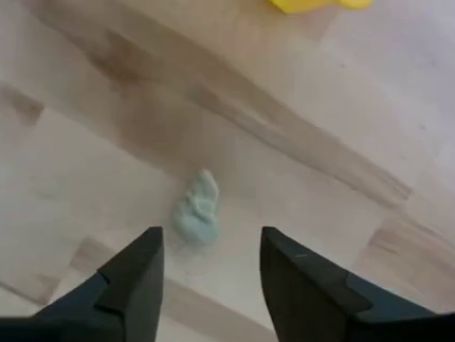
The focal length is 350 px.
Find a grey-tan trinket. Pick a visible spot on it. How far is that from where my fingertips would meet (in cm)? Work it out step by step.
Where the fingertips would meet: at (218, 247), depth ≈ 10.9 cm
Grey-tan trinket: at (197, 211), depth ≈ 16.5 cm
Forward = object depth − fingertip depth = 16.5 − 10.9 = 5.6 cm
Right of the fingertips ≈ -0.5 cm
Down from the fingertips ≈ -0.8 cm
Straight-line distance = √(forward² + right² + down²) = √(5.6² + (-0.5)² + (-0.8)²) = 5.7 cm
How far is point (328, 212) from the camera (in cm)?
17.3
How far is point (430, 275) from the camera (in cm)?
18.3
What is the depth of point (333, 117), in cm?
16.6
